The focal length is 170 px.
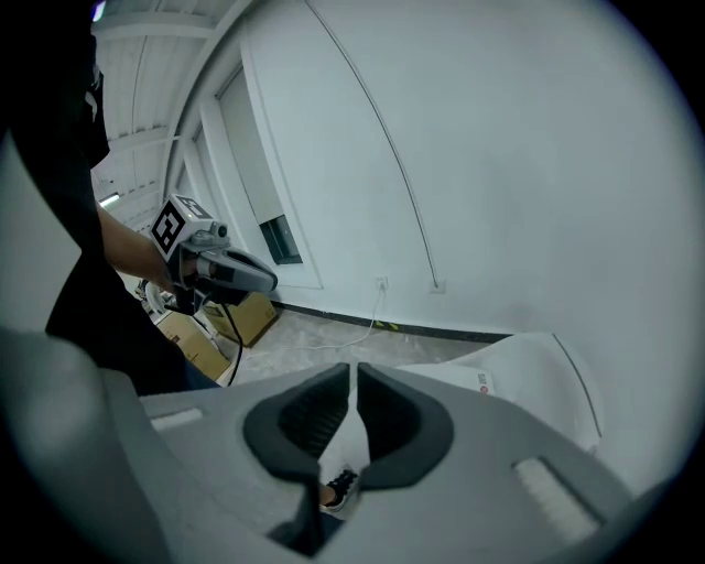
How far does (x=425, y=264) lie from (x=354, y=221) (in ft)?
1.604

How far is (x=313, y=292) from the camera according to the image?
1.506 m

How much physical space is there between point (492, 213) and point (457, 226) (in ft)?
0.589

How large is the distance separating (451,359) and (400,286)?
0.574 meters

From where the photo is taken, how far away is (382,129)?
633 mm

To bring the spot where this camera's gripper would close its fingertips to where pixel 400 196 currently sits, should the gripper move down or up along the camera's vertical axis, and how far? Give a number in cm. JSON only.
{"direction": "up", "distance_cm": 46.7}

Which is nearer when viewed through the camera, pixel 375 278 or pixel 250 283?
pixel 250 283

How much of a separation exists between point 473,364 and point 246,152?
227.6 cm

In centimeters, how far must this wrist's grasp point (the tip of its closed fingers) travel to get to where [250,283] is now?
15.8

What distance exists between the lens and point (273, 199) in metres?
1.435

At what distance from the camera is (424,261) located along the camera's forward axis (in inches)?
34.90

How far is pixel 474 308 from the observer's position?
0.866 metres

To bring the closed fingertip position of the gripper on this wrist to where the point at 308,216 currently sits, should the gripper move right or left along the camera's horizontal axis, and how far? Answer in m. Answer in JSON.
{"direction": "left", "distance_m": 0.292}

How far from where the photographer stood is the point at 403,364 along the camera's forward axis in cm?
97.1

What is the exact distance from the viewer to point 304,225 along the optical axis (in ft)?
3.820

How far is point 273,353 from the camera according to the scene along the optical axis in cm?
130.3

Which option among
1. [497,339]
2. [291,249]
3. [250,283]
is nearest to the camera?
[250,283]

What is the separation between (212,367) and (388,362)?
1.453 metres

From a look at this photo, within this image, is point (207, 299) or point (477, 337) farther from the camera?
point (477, 337)

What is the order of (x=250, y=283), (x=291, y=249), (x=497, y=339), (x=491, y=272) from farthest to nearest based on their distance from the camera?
(x=291, y=249), (x=497, y=339), (x=491, y=272), (x=250, y=283)

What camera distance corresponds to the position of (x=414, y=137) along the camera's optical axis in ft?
1.949

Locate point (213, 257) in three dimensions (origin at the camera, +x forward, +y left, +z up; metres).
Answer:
(0.176, 0.177, 0.027)

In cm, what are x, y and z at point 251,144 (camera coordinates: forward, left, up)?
(119.5, 96.0, 128.3)

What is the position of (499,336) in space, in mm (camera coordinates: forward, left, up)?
(840, -964, -381)

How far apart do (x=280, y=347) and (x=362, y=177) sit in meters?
1.450

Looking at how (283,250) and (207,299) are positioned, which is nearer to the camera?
(207,299)

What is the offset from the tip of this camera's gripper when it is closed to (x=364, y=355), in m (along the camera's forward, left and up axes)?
(1.005, -0.094, -0.492)
